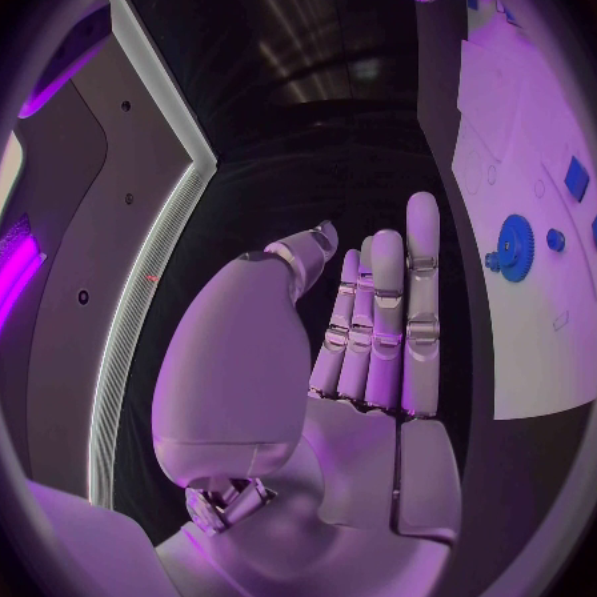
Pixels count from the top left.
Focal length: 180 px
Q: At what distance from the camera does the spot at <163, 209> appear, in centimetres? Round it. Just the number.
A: 127
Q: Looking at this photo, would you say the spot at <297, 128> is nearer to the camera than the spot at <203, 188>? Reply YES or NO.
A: YES
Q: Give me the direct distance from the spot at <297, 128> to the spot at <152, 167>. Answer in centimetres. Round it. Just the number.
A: 137
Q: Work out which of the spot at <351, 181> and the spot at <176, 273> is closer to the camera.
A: spot at <351, 181>
